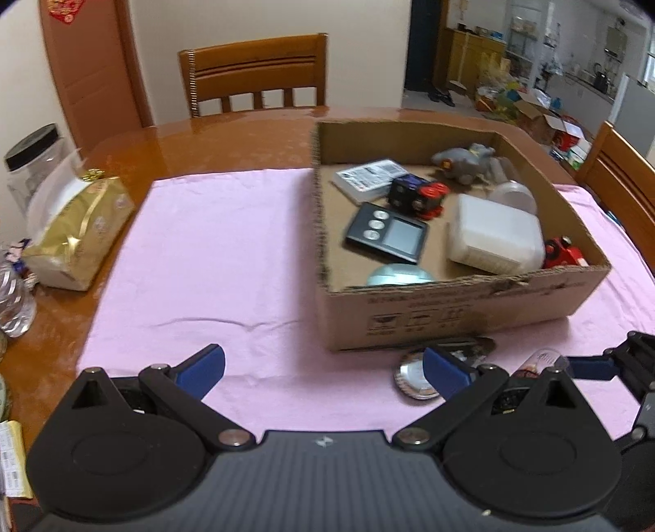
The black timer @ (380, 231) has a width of 7 cm.
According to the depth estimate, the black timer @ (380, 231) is 26 cm from the camera.
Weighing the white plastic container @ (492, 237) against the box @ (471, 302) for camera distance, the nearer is the box.
